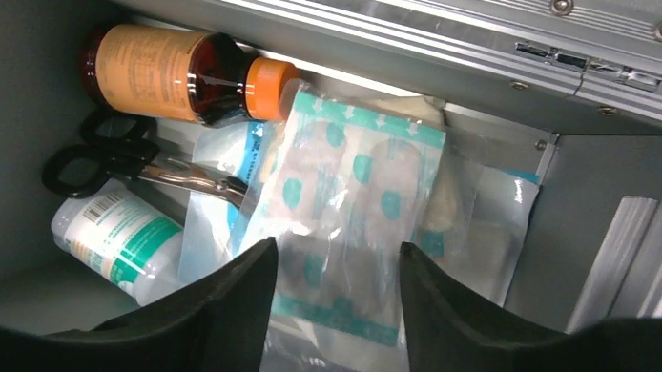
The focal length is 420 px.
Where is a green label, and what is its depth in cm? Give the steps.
Position in the image: (147, 247)
Edges: (113, 281), (169, 219)
Size in pixels = sqrt((169 - 113)^2 + (281 - 219)^2) = 84 px
True size: about 4.0 cm
Depth = focal length * true size / size in pixels = 420 * 4.0 / 84 = 20.0 cm
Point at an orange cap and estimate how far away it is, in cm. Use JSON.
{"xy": [270, 90], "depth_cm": 18.5}
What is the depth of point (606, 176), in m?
0.130
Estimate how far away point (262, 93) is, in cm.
18.6
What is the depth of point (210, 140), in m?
0.218
